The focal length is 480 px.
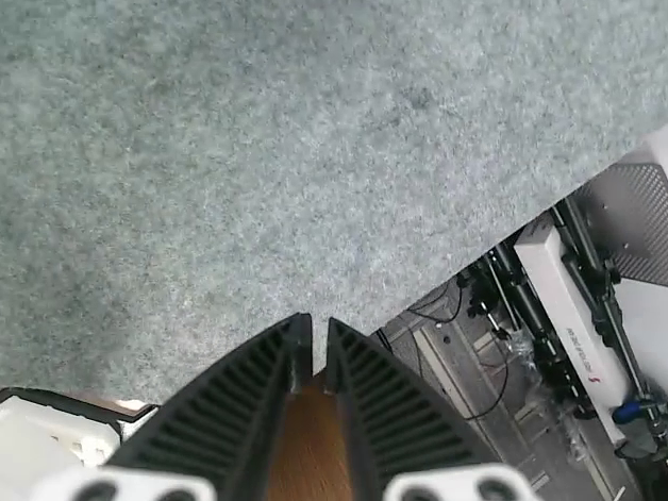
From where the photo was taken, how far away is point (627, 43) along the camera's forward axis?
30.3cm

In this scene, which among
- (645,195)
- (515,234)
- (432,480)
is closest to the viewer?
(432,480)

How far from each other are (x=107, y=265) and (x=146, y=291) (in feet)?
0.07

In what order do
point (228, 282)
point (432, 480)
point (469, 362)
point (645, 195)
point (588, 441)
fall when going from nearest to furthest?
point (432, 480), point (228, 282), point (645, 195), point (469, 362), point (588, 441)

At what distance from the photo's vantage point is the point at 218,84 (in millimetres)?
242

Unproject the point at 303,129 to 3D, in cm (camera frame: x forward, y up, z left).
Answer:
(25.7, 6.5, 1.6)

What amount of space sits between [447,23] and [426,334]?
0.95m

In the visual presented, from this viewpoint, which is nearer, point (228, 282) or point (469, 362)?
point (228, 282)

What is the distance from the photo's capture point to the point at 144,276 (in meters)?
0.25

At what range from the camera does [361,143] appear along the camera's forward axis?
26.7 centimetres

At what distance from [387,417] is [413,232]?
20.1cm

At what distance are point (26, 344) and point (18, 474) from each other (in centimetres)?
6.9

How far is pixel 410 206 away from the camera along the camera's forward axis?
282 mm

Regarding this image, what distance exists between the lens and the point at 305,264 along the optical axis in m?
0.27

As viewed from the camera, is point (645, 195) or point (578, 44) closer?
point (578, 44)

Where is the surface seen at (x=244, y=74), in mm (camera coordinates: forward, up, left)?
(244, 89, 45)

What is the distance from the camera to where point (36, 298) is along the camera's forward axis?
0.24 meters

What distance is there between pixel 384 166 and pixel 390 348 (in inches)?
36.00

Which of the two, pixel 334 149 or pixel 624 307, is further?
pixel 624 307

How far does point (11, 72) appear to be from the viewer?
8.57 inches

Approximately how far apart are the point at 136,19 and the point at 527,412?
1331 mm

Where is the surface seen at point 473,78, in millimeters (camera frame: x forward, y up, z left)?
(278, 100, -81)

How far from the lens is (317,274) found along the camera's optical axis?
0.900 feet
